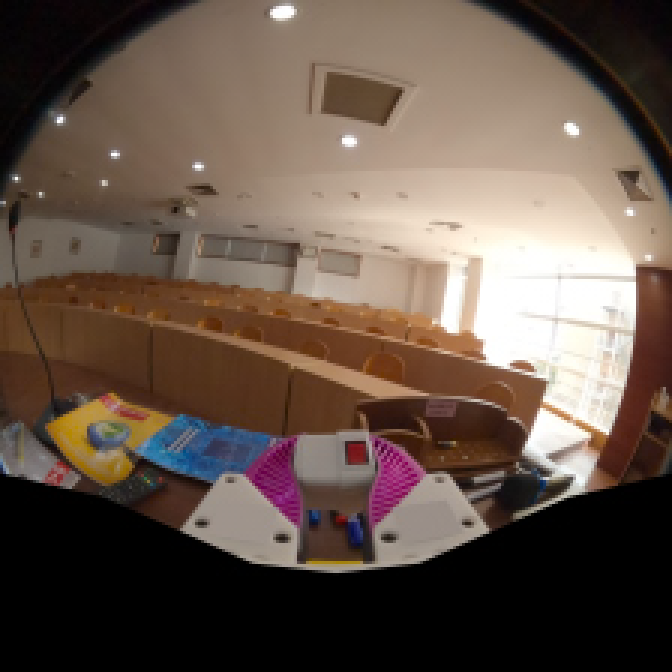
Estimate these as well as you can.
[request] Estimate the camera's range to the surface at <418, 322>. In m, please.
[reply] Approximately 4.81 m
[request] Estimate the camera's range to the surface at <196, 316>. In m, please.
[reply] Approximately 3.44 m
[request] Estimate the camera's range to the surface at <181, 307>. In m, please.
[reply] Approximately 3.44 m
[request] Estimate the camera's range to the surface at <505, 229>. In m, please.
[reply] Approximately 2.71 m
